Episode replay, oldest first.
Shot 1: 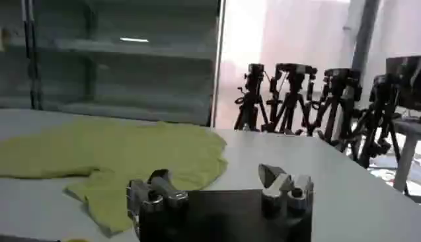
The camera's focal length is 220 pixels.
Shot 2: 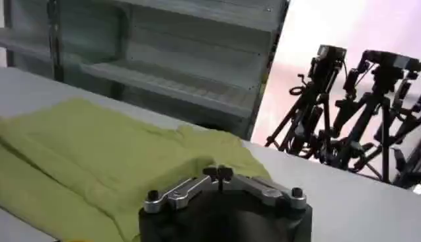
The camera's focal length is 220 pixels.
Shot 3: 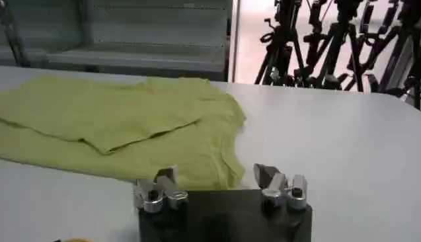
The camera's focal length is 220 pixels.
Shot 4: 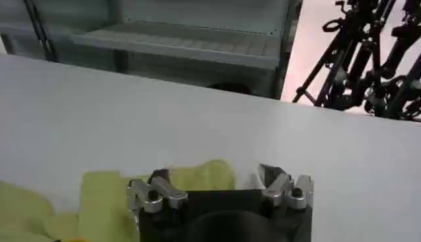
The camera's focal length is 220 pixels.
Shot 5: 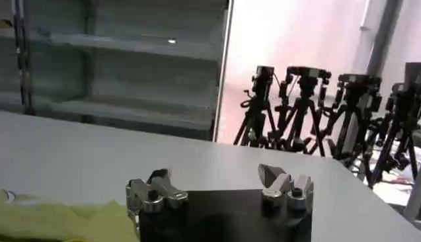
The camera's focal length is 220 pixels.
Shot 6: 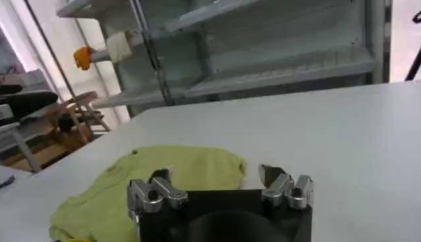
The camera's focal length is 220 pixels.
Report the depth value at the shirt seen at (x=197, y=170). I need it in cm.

approx. 32.1 centimeters

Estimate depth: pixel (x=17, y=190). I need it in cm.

approx. 47.3 centimeters

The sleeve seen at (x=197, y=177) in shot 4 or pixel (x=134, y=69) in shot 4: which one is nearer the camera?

the sleeve seen at (x=197, y=177) in shot 4

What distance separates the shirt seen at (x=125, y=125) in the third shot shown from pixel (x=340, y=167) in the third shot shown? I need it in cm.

approx. 30.7 centimeters

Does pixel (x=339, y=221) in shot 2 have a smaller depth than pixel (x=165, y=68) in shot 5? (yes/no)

yes

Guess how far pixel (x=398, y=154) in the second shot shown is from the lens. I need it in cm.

approx. 109.4 centimeters

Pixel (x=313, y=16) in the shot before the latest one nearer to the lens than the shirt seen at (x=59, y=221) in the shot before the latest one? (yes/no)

no

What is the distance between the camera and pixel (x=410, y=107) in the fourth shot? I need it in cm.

approx. 83.9 centimeters

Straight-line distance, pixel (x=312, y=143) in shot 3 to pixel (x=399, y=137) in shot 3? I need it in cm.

approx. 14.8 centimeters

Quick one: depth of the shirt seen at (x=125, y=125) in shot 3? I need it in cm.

approx. 34.3 centimeters

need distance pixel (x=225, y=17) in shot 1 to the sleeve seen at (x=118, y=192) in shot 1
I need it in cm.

approx. 158.3 centimeters

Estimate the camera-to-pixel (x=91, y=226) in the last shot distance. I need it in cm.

approx. 26.6 centimeters

